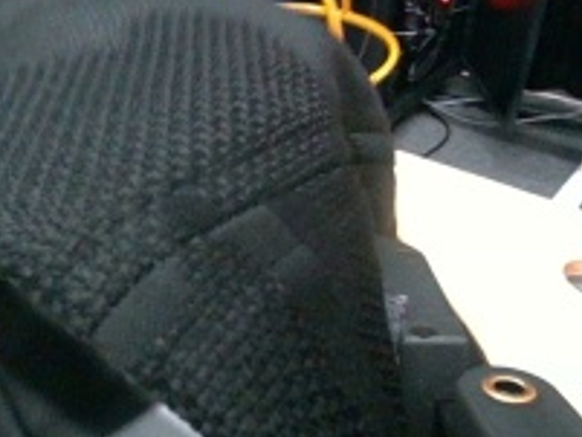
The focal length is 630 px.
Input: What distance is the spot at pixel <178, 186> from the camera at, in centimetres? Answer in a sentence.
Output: Seen from the camera, the spot at pixel <178, 186> lies at a depth of 6.9 centimeters.
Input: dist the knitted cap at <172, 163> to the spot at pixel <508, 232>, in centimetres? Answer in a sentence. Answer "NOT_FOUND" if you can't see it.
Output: The knitted cap at <172, 163> and the spot at pixel <508, 232> sit about 46.3 centimeters from each other.
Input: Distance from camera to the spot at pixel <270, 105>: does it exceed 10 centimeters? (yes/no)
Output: no
